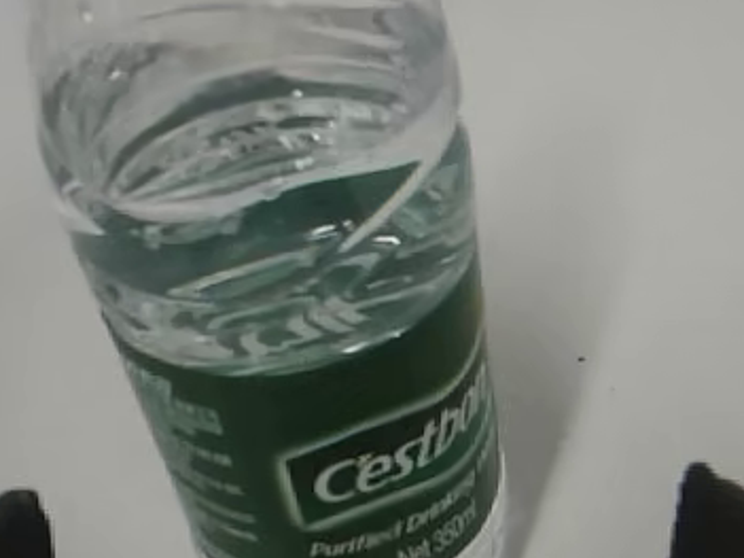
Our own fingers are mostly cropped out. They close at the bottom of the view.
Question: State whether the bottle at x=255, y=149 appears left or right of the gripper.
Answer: left

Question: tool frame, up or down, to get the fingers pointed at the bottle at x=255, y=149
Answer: up

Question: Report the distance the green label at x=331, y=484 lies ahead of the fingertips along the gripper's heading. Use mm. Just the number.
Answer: 31

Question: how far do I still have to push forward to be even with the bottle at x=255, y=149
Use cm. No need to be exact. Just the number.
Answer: 3

